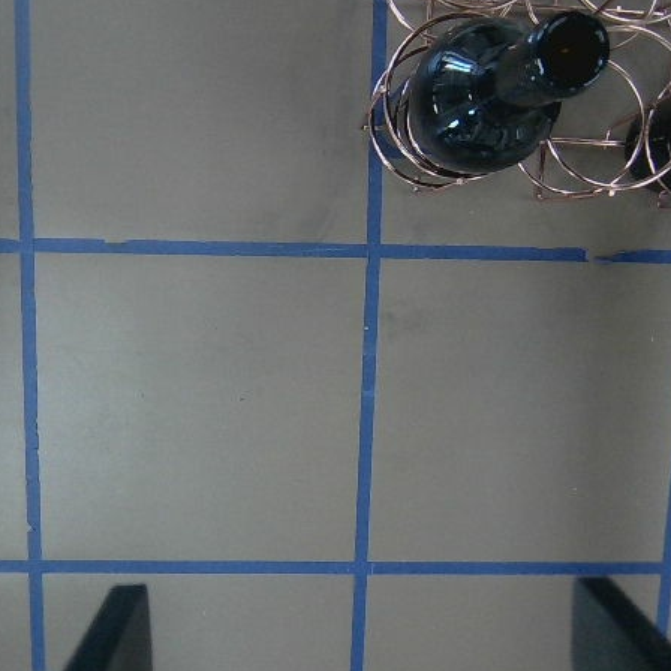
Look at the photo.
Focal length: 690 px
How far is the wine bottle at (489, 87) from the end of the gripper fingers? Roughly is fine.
The distance from the fingertips to the wine bottle at (489, 87) is 9 inches.
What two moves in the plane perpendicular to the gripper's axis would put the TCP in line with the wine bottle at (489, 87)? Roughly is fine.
The in-plane displacement from the gripper axis to the wine bottle at (489, 87) amounts to 3 inches right and 6 inches up.
